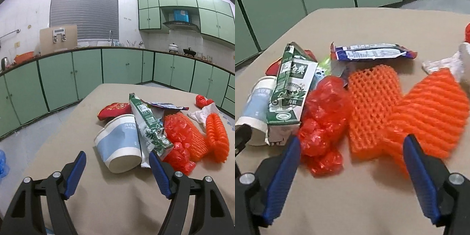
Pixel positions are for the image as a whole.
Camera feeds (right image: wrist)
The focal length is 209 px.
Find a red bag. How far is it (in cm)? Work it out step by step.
Pixel: (323, 123)
Edges: (316, 175), (330, 75)
Size in pixels = √((330 − 316)² + (175 − 75)²) = 101 px
Real size ≈ 11.2 cm
Distance from the camera = focal length × real size / size in pixels = 209 × 11.2 / 101 = 23.2 cm
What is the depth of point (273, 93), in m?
0.23
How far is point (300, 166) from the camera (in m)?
0.22
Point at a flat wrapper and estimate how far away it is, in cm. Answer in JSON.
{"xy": [373, 52], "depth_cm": 32.0}
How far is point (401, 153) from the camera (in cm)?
16.9
